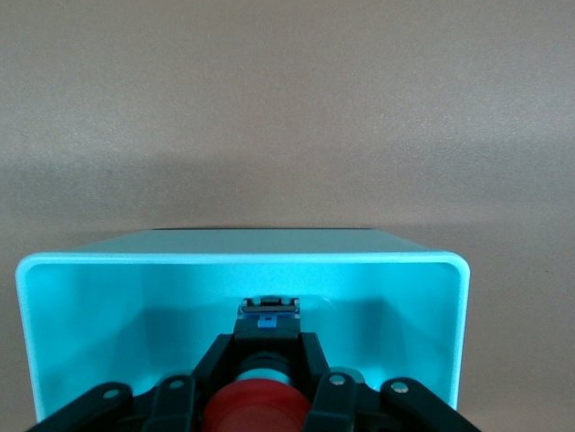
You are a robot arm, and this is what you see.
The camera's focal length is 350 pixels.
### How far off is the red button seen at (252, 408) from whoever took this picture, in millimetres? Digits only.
106

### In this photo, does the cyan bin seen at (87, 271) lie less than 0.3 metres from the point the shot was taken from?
yes

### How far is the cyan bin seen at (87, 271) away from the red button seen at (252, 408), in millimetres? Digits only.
85

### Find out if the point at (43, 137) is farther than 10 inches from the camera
no

